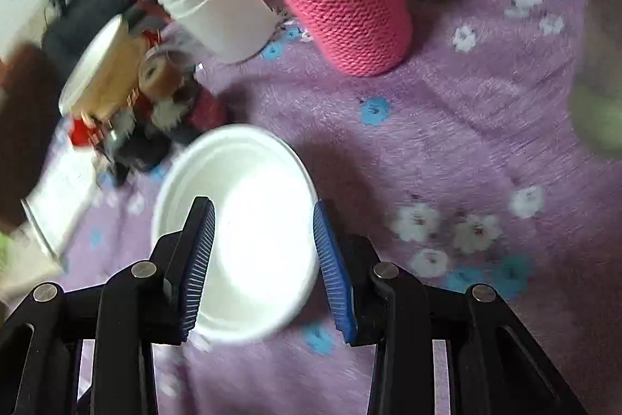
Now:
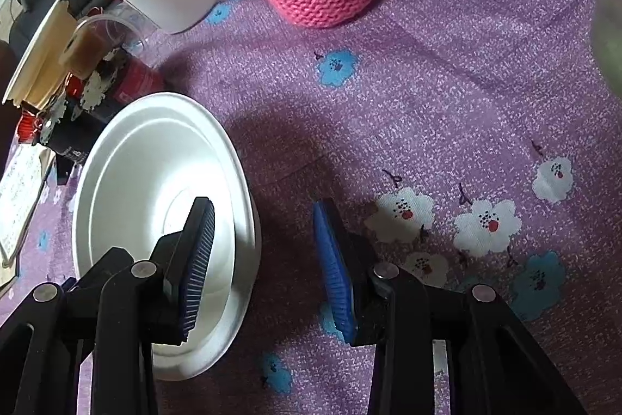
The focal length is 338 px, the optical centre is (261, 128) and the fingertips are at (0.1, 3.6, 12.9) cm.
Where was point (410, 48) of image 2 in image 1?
[429, 100]
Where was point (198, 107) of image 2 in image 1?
[273, 138]
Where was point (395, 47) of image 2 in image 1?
[419, 98]
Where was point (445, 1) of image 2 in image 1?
[460, 63]
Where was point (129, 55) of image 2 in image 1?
[198, 85]
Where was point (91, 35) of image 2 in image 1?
[170, 68]
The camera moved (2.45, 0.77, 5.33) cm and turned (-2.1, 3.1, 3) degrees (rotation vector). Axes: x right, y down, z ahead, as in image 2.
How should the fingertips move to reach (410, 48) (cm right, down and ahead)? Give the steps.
Same point in image 1: (429, 100)
Lens distortion: too large to triangulate
Depth by eye ≈ 14.8 cm
Right of the camera ≈ 7.1 cm
Down from the camera ≈ -3.9 cm
From the fingertips = (right, down, depth) - fingertips = (7.1, -3.9, 14.8) - (0.1, 3.6, 12.9) = (7.0, -7.5, 1.9) cm
Would closing now pinch that exact spot? no
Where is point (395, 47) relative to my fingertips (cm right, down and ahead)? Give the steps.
Same point in image 1: (419, 98)
Lens distortion: large, but it has little effect on this depth
Without the rotation = (419, 98) rotated by (2.1, -3.1, -3) degrees = (396, 79)
Disparity in y = 79 - 47 = 32 px
Pixels from centre = 79 - 128 = -49 px
Depth = (focal length * move down - pixels from centre * move ahead) / disparity = (338 * 0.77 - (-49) * 5.33) / 32 = (260.26 - (-261.17)) / 32 = 521.43 / 32 = 16.3 cm
Right of the camera ≈ 7.0 cm
Down from the camera ≈ -4.2 cm
From the fingertips = (right, down, depth) - fingertips = (7.0, -4.2, 16.3) - (0.1, 3.6, 12.9) = (6.9, -7.8, 3.4) cm
Would closing now pinch that exact spot? no
